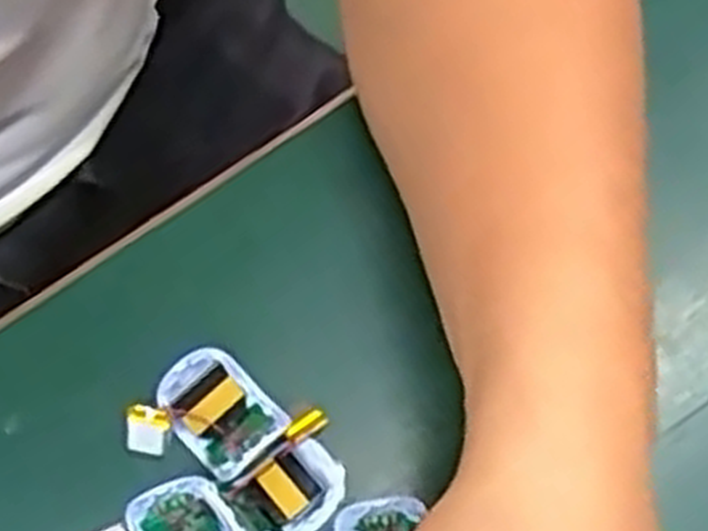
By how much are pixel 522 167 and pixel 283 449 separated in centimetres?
12.3

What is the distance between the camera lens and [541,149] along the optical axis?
0.294 meters

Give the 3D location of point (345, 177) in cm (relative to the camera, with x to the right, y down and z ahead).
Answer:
(-0.3, -3.1, 39.2)

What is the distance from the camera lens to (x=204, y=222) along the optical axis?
398mm

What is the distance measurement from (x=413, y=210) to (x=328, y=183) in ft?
0.160

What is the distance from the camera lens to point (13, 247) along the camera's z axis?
49.2 centimetres

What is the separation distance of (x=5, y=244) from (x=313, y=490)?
0.707ft

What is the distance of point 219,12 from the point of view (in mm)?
542

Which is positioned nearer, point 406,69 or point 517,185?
point 517,185

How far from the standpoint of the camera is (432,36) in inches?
13.42

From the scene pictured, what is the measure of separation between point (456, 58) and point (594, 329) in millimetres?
96

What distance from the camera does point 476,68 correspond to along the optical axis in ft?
1.060

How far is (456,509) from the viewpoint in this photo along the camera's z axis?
263 millimetres

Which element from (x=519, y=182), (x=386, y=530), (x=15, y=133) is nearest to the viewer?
(x=519, y=182)

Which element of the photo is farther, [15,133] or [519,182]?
[15,133]

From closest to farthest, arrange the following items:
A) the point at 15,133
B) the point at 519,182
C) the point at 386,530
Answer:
the point at 519,182, the point at 386,530, the point at 15,133

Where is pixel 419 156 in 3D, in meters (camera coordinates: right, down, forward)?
(0.020, -0.034, 0.349)

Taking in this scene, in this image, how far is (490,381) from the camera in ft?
0.917

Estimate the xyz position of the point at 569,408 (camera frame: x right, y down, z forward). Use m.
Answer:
(0.052, 0.035, 0.270)

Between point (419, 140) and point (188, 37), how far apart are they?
0.223 metres

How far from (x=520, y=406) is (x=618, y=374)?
0.096 feet

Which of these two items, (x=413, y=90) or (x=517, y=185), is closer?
(x=517, y=185)

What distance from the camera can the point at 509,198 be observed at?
0.971 feet
